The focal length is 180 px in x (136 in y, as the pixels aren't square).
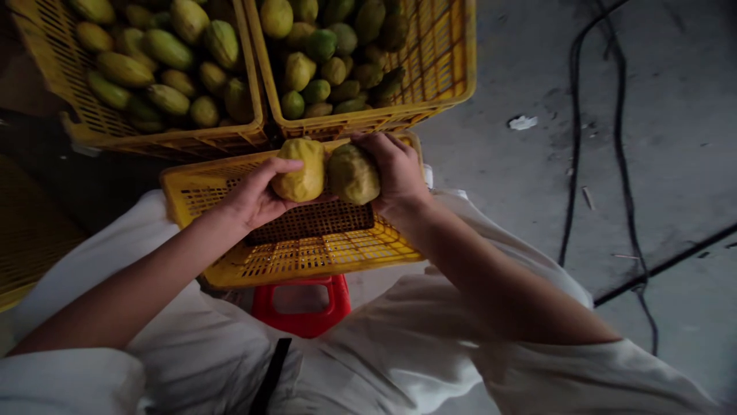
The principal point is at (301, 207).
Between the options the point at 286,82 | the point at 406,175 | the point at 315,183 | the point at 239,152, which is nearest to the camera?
the point at 406,175

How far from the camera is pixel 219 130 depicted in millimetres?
326

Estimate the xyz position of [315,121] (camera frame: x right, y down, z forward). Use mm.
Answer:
(24, -201, 315)

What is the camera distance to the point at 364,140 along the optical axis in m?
0.164

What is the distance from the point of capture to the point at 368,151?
0.165 m

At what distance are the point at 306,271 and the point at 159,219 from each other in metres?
0.329

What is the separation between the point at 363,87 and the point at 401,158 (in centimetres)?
45.0

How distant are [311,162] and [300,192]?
0.040 meters

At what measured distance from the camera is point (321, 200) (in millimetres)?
228

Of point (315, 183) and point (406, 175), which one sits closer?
point (406, 175)

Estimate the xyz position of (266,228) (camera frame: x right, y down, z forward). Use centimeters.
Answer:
(-11.9, 9.3, 61.5)

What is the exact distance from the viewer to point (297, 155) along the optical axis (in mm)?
174

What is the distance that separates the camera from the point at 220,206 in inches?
7.19

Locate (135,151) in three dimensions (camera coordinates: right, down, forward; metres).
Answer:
(-0.374, -0.170, 0.404)

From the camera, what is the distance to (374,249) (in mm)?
449

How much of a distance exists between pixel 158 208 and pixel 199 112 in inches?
10.84

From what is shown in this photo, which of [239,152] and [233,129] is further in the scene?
[239,152]

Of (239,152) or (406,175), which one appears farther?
(239,152)

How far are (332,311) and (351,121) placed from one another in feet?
1.896

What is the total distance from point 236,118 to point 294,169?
0.305m

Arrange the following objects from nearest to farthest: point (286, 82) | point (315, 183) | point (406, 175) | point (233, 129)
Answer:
point (406, 175) < point (315, 183) < point (233, 129) < point (286, 82)

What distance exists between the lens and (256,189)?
0.170 metres

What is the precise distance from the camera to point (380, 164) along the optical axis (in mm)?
161
